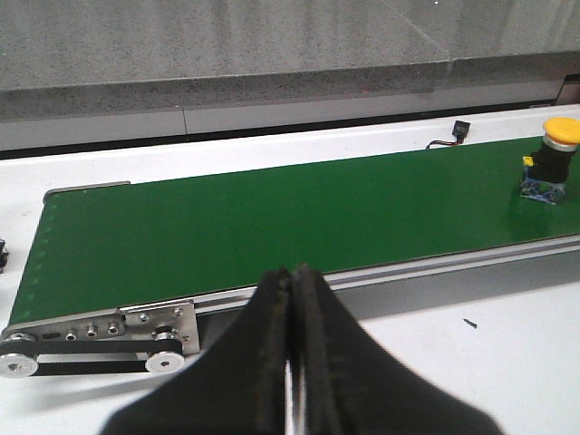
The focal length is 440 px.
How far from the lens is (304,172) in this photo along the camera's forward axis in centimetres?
45.5

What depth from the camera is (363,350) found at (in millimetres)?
71

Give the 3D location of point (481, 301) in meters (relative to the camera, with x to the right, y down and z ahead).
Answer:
(0.180, 0.098, 0.423)

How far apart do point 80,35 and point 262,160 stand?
1.099 ft

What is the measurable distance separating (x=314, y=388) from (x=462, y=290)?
1.332ft

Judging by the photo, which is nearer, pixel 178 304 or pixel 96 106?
pixel 178 304

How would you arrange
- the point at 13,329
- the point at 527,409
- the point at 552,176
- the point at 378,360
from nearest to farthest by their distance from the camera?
the point at 378,360 < the point at 13,329 < the point at 527,409 < the point at 552,176

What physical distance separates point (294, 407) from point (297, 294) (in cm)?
2.3

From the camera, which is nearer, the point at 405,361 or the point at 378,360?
the point at 378,360

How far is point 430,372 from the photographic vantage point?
0.37 m

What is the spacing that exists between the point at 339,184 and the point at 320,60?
24.6 centimetres

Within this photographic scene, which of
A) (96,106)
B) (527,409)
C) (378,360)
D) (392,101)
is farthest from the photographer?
(392,101)

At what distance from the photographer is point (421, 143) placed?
63.0 centimetres

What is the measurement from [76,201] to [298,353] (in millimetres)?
377

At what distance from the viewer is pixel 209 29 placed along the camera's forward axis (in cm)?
69.5

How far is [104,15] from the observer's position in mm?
732

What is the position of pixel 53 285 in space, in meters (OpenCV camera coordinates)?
(-0.179, 0.067, 0.339)

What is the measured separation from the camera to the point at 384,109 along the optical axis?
0.67 m

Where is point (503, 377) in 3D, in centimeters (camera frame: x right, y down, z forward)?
(17.3, 14.6, 36.5)

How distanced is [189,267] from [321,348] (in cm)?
29.8

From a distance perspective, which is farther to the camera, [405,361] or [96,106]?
[96,106]

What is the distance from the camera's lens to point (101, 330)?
32.3 centimetres

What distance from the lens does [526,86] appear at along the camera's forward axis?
696 millimetres
